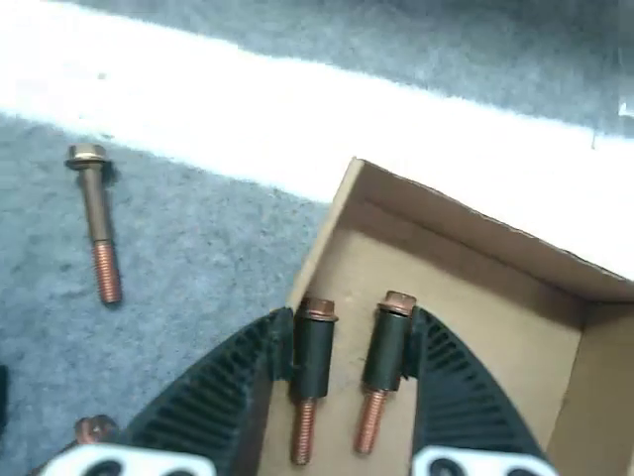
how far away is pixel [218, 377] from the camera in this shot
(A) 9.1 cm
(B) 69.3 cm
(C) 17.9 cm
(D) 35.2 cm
(A) 9.1 cm
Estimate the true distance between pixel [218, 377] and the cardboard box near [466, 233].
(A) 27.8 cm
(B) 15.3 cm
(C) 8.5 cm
(B) 15.3 cm
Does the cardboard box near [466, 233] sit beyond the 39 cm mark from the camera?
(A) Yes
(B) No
(B) No
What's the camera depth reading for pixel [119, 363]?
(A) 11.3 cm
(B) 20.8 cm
(B) 20.8 cm
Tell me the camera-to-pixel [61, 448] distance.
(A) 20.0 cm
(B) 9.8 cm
(A) 20.0 cm
